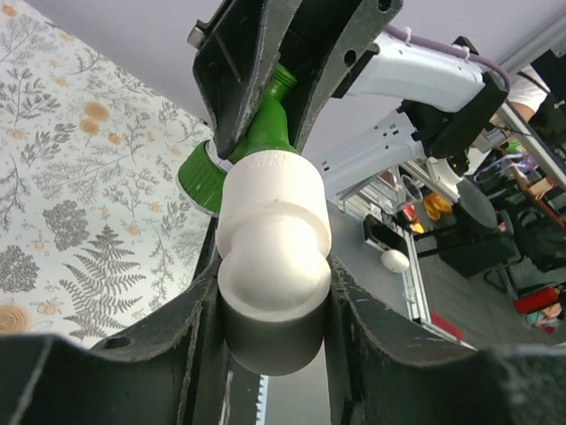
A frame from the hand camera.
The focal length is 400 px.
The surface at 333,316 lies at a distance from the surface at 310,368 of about 565 mm.
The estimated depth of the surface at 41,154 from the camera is 524 mm.
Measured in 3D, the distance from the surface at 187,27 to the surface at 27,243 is 476 mm.
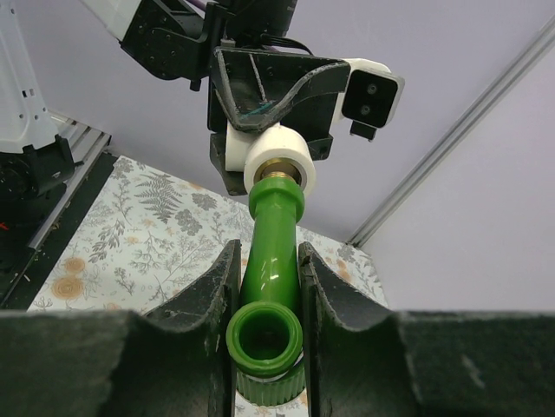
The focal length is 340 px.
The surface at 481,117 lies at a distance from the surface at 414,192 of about 232 mm.
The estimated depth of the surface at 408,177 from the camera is 903 mm.
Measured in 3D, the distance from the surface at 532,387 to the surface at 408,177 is 938 mm.
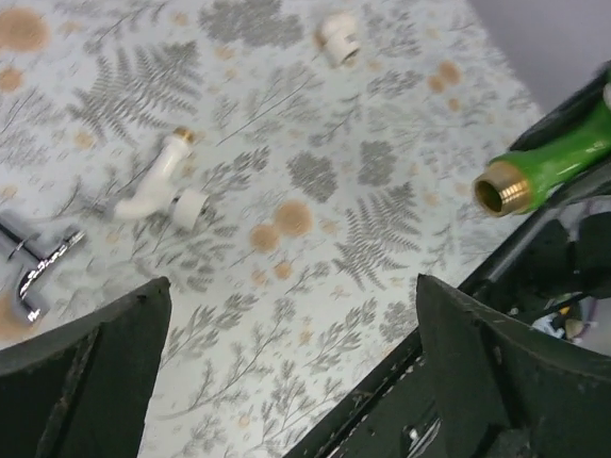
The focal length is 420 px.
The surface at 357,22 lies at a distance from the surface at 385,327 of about 403 mm.
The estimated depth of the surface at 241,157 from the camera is 440 mm.
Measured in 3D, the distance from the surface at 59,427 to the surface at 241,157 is 380 mm.
